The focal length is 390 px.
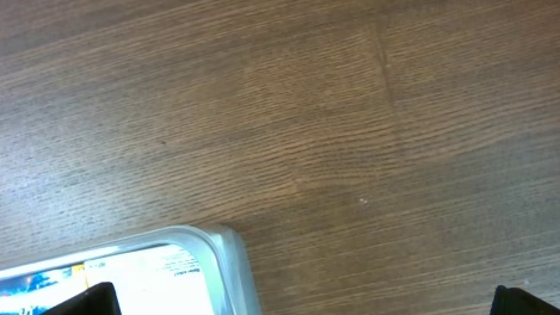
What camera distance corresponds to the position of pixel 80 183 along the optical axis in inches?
10.95

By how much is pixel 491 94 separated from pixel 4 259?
351mm

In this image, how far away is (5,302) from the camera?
0.240m

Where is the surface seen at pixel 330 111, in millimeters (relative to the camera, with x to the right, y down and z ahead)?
(35, -31, 261)

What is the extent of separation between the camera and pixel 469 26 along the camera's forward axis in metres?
0.253

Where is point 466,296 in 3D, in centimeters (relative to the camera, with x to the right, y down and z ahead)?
(12.4, 9.2, 24.5)

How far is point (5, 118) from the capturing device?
0.287 metres

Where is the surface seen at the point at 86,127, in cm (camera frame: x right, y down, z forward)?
(-13.3, -2.1, 28.0)

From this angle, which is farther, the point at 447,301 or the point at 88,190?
the point at 88,190

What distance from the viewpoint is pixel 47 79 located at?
0.935ft

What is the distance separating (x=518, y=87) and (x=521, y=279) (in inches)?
5.07

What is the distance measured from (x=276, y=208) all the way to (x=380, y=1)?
0.158 m

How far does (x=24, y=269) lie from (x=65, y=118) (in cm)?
10.6

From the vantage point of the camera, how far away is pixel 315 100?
10.34 inches

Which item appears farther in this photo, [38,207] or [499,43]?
[38,207]

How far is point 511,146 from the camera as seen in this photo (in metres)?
0.246

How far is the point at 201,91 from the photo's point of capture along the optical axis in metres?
0.272

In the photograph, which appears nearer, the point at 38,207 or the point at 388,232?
the point at 388,232

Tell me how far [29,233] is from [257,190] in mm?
160

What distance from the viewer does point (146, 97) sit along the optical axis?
276 mm

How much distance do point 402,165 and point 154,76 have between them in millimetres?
180
